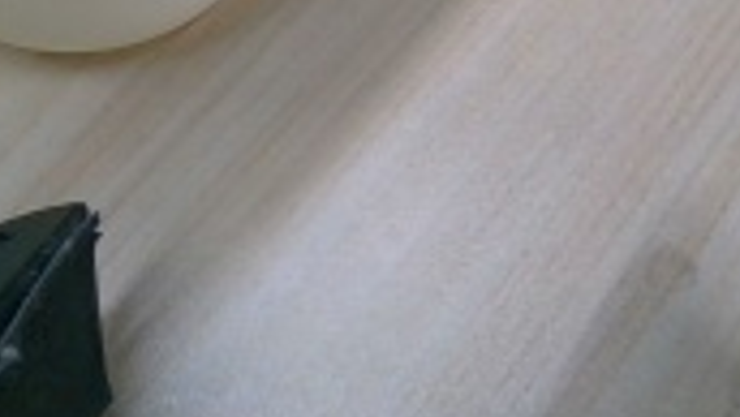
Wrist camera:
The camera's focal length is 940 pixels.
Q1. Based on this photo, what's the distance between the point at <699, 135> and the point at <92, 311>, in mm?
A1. A straight line from the point at <699, 135> to the point at <92, 311> would be 80mm long.

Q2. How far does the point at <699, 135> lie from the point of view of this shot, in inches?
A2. Seen from the camera, the point at <699, 135> lies at a depth of 4.8in.

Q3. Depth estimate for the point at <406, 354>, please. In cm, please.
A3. The point at <406, 354> appears at a camera distance of 10.7cm.

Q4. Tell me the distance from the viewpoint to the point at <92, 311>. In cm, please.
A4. The point at <92, 311> sits 8.8cm from the camera.

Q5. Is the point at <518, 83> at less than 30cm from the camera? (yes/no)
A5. yes

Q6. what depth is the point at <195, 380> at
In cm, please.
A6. From where the picture was taken, the point at <195, 380> is about 10.5cm away.

